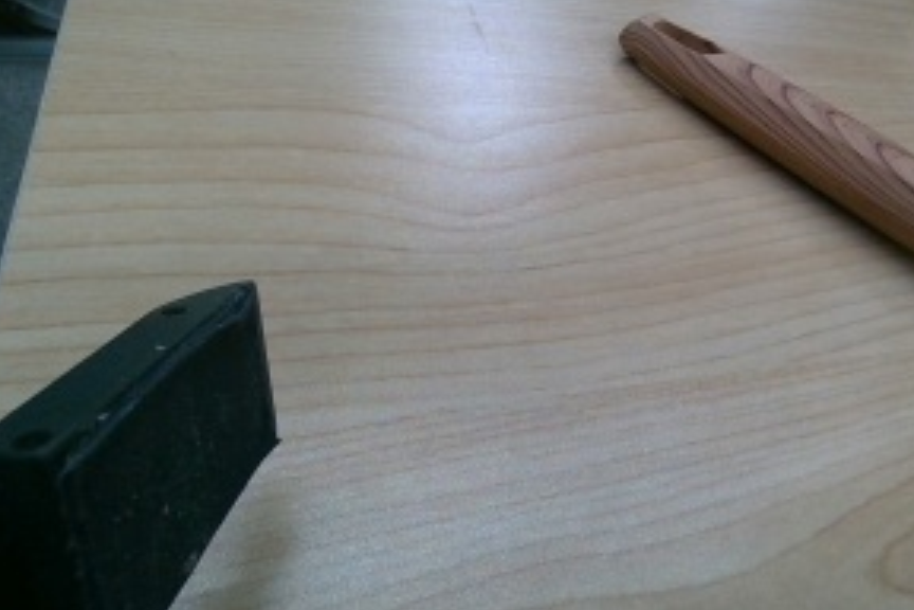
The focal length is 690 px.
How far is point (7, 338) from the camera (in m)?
0.117
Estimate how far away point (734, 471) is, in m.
0.130
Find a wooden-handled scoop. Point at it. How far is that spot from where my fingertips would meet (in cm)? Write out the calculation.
Where the fingertips would meet: at (601, 307), depth ~ 11.2 cm
Wooden-handled scoop: at (877, 179), depth ~ 17.2 cm
Forward = object depth - fingertip depth = 17.2 - 11.2 = 6.0 cm
Right of the fingertips ~ 7.5 cm
Down from the fingertips ~ -3.1 cm
Distance = sqrt(forward**2 + right**2 + down**2) = sqrt(6.0**2 + 7.5**2 + (-3.1)**2) = 10.1 cm
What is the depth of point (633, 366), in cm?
14.0
